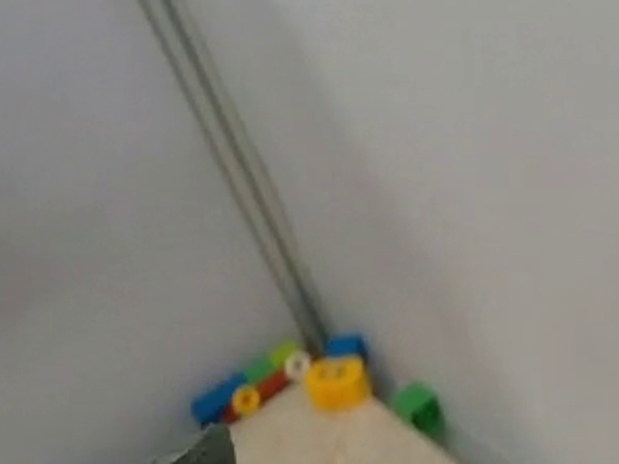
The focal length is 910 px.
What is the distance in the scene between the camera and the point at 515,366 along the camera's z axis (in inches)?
26.59

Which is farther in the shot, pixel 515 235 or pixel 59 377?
pixel 59 377

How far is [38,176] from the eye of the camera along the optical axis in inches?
33.94

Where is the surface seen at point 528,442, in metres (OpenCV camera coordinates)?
(0.180, 0.175, 0.727)

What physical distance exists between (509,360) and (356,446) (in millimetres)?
230

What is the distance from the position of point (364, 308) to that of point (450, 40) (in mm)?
407

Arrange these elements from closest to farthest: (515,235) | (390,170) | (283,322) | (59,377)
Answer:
1. (515,235)
2. (390,170)
3. (59,377)
4. (283,322)

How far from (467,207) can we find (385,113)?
0.089 meters

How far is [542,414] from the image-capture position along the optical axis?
0.675 m

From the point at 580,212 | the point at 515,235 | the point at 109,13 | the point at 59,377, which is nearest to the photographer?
the point at 580,212

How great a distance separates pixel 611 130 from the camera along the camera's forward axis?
0.438 meters

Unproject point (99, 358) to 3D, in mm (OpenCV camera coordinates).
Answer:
(-195, 124, 933)

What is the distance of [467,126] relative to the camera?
1.835 ft

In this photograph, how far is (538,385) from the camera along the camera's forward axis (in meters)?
0.651

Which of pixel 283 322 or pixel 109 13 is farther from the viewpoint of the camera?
pixel 283 322

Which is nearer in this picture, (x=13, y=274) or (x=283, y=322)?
(x=13, y=274)

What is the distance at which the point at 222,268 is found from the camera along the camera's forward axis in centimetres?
96.9

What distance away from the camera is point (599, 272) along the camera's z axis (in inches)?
20.05

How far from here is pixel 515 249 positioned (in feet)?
1.913

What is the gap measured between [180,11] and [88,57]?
8.7 cm

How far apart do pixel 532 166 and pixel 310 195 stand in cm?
36.5

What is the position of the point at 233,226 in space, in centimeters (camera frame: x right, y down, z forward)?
(-7.1, -0.3, 96.1)

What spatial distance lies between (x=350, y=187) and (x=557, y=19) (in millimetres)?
349
